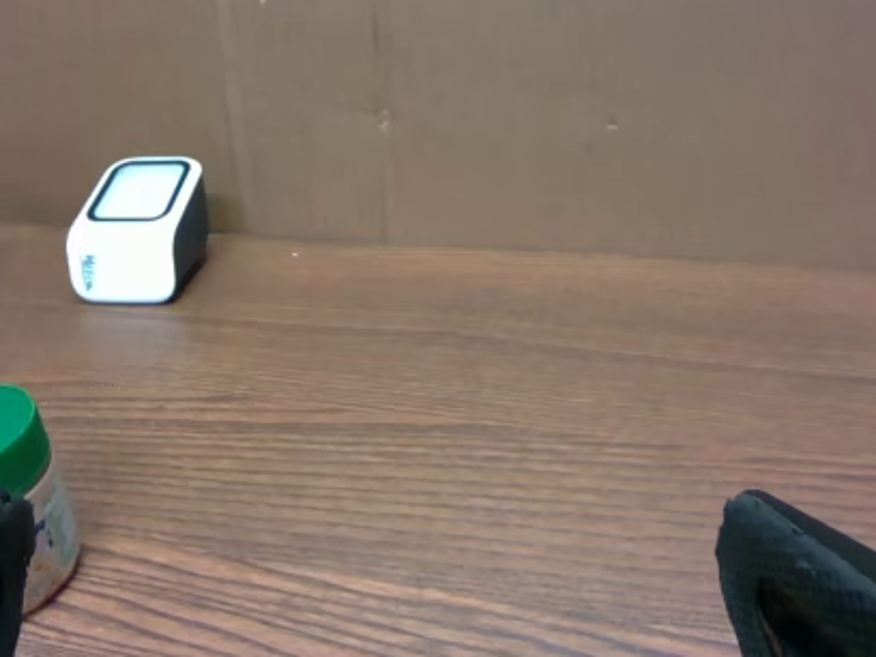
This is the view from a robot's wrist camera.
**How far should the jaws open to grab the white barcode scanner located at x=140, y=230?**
0.110 m

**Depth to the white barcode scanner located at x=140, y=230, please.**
0.549 m

